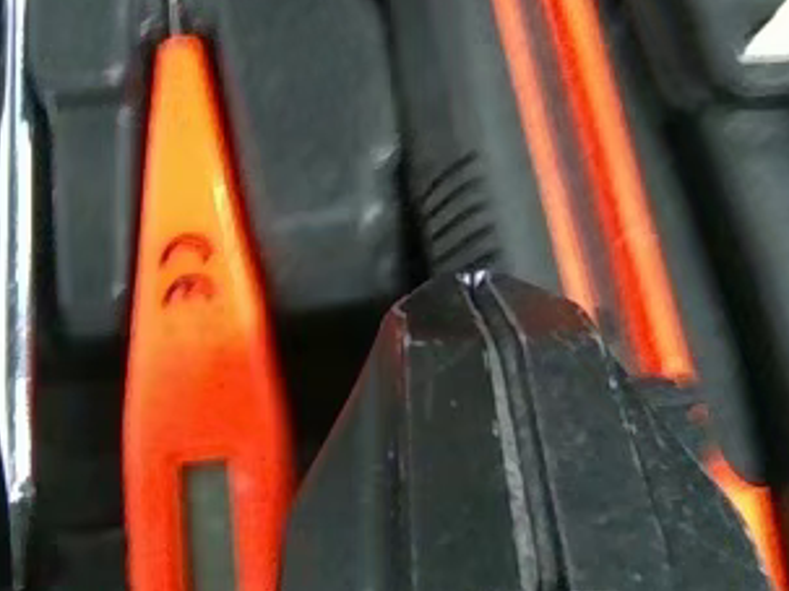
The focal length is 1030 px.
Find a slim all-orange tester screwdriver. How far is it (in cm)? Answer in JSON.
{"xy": [209, 449], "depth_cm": 10.5}
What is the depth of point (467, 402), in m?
0.07
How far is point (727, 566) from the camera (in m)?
0.06
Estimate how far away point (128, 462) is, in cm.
10.4
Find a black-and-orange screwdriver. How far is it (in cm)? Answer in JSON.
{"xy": [522, 147], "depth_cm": 11.3}
